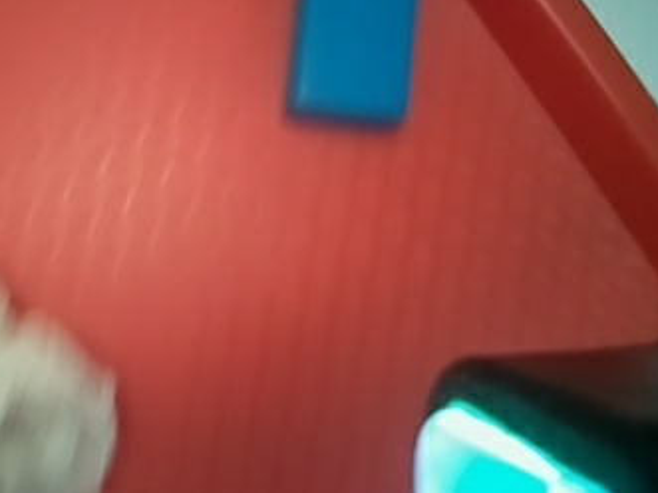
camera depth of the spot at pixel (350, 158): 19 cm.
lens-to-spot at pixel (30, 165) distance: 17 cm.
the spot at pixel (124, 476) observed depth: 17 cm.
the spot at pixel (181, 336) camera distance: 18 cm.
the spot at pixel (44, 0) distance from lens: 17 cm.
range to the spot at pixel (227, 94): 19 cm.
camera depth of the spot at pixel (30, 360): 16 cm.
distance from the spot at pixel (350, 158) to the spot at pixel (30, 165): 9 cm.
